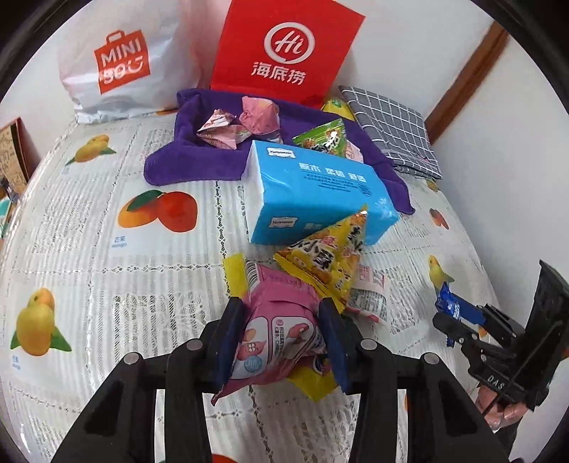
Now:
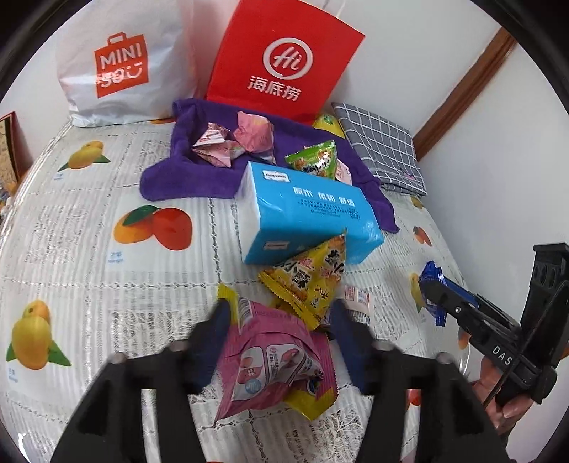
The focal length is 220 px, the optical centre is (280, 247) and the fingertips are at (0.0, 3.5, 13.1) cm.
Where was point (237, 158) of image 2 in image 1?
[243, 142]
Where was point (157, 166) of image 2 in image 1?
[160, 151]
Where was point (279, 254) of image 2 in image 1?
[287, 232]
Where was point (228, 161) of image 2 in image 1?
[234, 143]
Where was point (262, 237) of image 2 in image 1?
[267, 213]
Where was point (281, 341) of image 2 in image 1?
[290, 314]
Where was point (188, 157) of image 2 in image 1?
[191, 141]
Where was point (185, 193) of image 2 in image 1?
[190, 176]
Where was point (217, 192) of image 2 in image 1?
[222, 174]
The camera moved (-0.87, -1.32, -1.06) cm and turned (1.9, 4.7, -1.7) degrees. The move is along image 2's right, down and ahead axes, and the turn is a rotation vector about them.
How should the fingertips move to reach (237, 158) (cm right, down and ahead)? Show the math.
Same point in image 1: (243, 142)
Lens distortion: too large to triangulate
Depth ≈ 28.7 cm
Right of the camera ≈ -6.0 cm
Down from the camera ≈ -12.5 cm
Offset = (right, down, depth) − fingertips = (-6.0, -12.5, 28.7) − (0.0, 3.5, 13.1) = (-6.0, -16.0, 15.6) cm
If I closed now, would that point be between the fingertips? no
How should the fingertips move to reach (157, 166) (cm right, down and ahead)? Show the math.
Same point in image 1: (160, 151)
Lens distortion: large, but it has little effect on this depth
With the camera's turn undone = (160, 151) rotated by (-1.9, -4.7, 1.7) degrees = (140, 151)
Disparity in x = 140 − 157 = -17 px
Pixels from centre = 140 − 280 = -140 px
Depth = (focal length × move right − pixels from centre × move ahead) / disparity = (220 × (-0.87) − (-140) × (-1.06)) / (-17) = (-191.4 − 148.4) / (-17) = -339.8 / (-17) = 20.0 cm
Right of the camera ≈ -13.4 cm
Down from the camera ≈ -8.8 cm
Offset = (right, down, depth) − fingertips = (-13.4, -8.8, 20.0) − (0.0, 3.5, 13.1) = (-13.4, -12.3, 6.9) cm
If I closed now, would that point be between the fingertips? no
